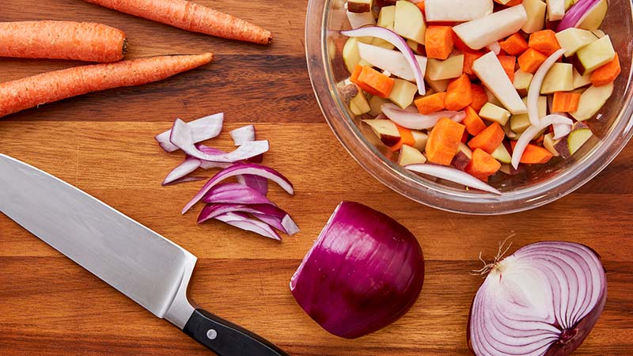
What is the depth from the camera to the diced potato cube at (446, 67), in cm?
77.2
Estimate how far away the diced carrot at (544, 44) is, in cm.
76.7
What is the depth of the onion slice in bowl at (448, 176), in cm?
78.3
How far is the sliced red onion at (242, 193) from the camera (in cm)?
82.5
